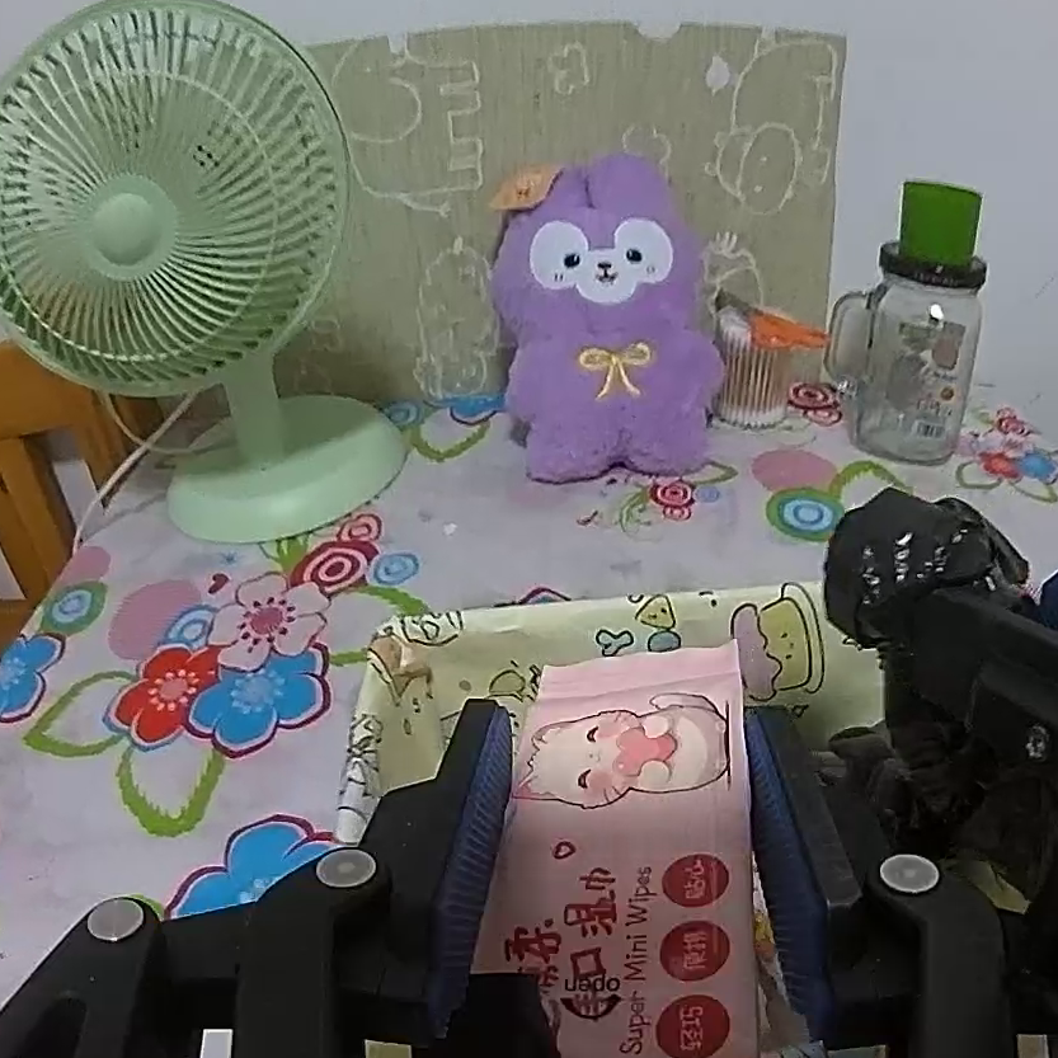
What's the spatial distance between the purple plush toy at (593, 283) and the green lid at (939, 215) (cm)? Answer in JSON.
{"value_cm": 22.0}
What's the distance from my viewpoint to the purple plush toy (cm)? Answer in JSON.
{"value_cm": 46.7}
Could a parallel gripper set to 20 cm close around the purple plush toy? Answer in JSON.
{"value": true}
I'd like the distance from the camera to the green lid. Measure in cm. Answer in JSON.
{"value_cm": 42.7}
